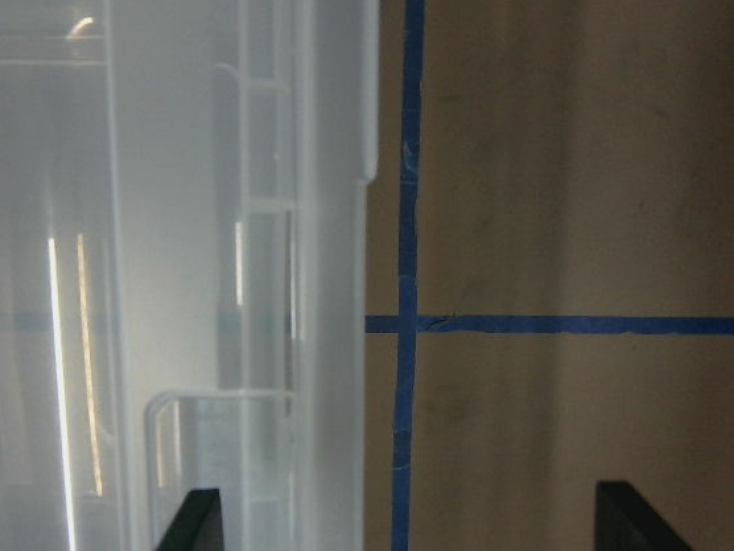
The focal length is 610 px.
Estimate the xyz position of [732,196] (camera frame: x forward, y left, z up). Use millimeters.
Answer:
(326, -193, 42)

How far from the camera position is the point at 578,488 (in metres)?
0.35

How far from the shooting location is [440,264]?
32.8 cm

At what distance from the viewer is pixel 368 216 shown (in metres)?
0.32

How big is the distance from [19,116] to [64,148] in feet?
0.08

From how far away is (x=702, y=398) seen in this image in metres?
0.34

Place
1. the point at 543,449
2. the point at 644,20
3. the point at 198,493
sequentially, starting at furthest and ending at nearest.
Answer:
the point at 543,449 → the point at 644,20 → the point at 198,493

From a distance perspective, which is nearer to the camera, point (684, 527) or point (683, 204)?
point (683, 204)

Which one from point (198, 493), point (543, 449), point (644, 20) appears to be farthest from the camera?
point (543, 449)

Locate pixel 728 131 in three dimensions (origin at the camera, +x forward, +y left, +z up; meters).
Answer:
(0.320, -0.187, 0.075)

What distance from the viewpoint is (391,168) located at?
1.048ft

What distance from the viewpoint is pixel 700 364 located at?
1.116ft

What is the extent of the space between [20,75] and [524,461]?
1.073 feet

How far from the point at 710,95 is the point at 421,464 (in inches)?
9.77

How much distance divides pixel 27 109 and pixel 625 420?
350 mm

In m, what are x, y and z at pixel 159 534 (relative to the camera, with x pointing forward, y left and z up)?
(0.326, 0.111, -0.138)

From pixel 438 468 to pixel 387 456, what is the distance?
0.098 ft

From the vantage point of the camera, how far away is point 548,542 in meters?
0.36

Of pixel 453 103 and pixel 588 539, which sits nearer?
pixel 453 103

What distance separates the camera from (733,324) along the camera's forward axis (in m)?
0.34

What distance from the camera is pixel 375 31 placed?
1.009ft

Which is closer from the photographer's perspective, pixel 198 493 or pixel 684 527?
pixel 198 493

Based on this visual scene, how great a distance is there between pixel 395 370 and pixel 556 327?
0.09 meters
